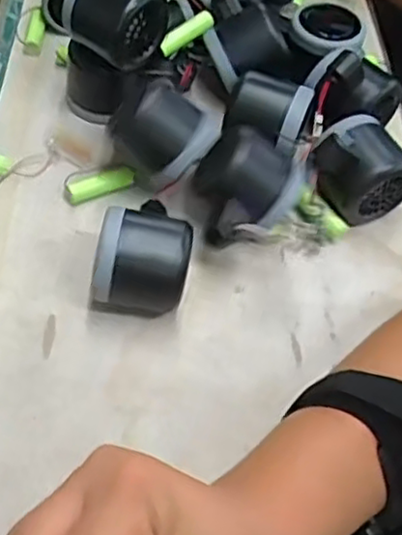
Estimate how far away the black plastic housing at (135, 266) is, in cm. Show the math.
Edges: (148, 201), (148, 317)
Actual span ~ 7.1 cm
Span in pixels = 317 - 201 = 116 px
Focal length ~ 700 px
Depth = focal length * actual span / span in pixels = 700 * 7.1 / 116 = 42.8 cm
